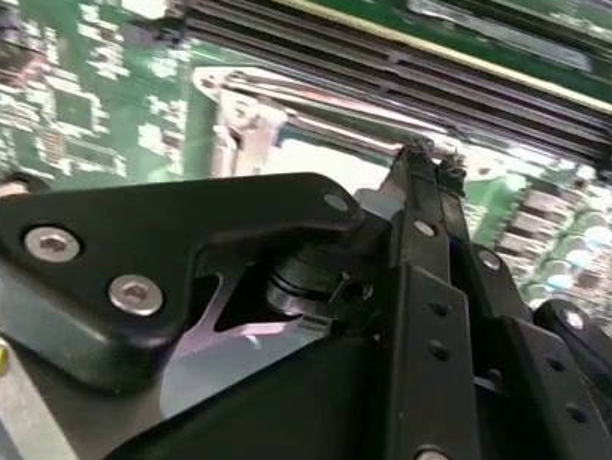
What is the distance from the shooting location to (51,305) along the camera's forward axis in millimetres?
71

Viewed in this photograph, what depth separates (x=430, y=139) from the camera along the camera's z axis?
0.186m

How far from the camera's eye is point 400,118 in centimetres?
18.3

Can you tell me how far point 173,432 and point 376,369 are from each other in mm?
28

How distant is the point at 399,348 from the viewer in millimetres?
78

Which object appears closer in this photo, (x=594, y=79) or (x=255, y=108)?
(x=594, y=79)

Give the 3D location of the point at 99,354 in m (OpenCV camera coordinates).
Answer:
(-0.023, 0.014, 0.071)

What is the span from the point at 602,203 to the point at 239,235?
14.9cm

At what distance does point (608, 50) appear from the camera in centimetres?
15.3

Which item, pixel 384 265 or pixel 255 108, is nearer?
pixel 384 265

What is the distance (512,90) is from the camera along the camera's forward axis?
167 millimetres

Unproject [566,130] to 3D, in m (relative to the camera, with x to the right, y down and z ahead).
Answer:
(0.081, -0.031, 0.176)

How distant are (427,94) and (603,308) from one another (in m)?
0.122

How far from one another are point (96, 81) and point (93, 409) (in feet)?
0.511

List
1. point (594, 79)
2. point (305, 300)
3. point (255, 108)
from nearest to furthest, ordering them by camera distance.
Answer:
point (305, 300) → point (594, 79) → point (255, 108)

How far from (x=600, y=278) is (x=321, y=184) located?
0.492 ft

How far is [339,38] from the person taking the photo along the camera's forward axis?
0.169 meters

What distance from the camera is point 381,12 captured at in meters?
0.138

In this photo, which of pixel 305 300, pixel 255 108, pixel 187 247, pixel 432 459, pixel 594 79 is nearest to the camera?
pixel 432 459

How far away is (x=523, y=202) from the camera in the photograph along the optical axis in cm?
19.3

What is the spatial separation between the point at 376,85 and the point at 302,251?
8.9 centimetres

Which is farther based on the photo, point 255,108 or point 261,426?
point 255,108

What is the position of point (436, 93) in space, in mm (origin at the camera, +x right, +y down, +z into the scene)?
(39, -41, 175)
